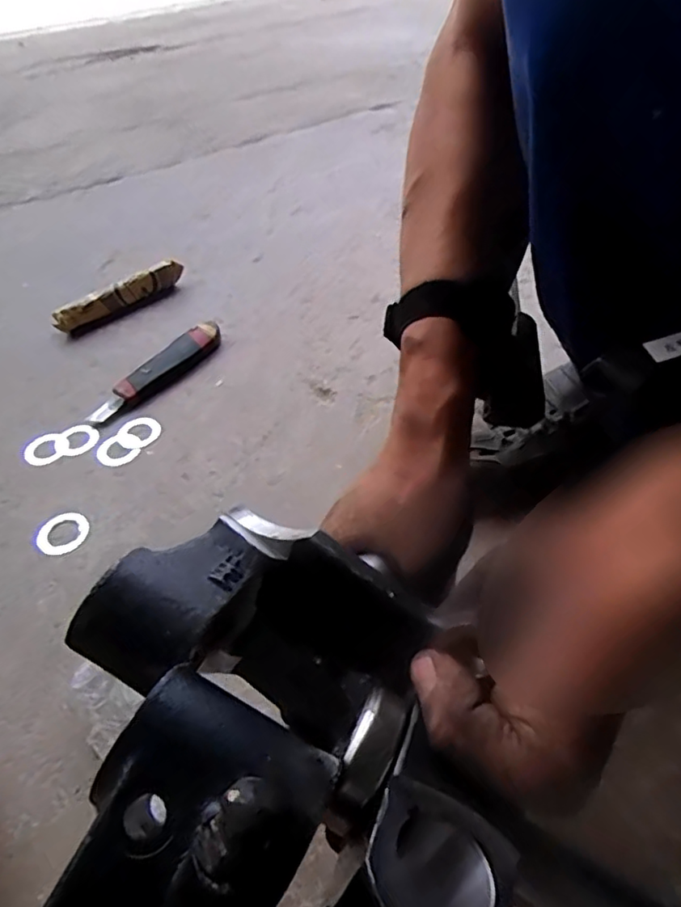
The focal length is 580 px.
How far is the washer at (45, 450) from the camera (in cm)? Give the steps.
Opposite edges: (23, 454), (63, 454)
Real size ≈ 3.8 cm
Size in pixels = 63 − 23 = 40 px
Depth = focal length × real size / size in pixels = 580 × 3.8 / 40 = 55.1 cm
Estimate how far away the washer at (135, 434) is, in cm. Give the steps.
Opposite edges: (117, 433), (161, 433)
Real size ≈ 4.2 cm
Size in pixels = 161 − 117 = 44 px
Depth = focal length × real size / size in pixels = 580 × 4.2 / 44 = 55.4 cm
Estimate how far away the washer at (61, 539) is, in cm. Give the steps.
Opposite edges: (36, 534), (89, 534)
Real size ≈ 4.4 cm
Size in pixels = 89 − 36 = 53 px
Depth = focal length × real size / size in pixels = 580 × 4.4 / 53 = 48.2 cm
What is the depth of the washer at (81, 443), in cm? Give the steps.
Opposite edges: (57, 451), (98, 431)
Real size ≈ 4.3 cm
Size in pixels = √((98 − 57)² + (451 − 431)²) = 46 px
Depth = focal length × real size / size in pixels = 580 × 4.3 / 46 = 54.2 cm
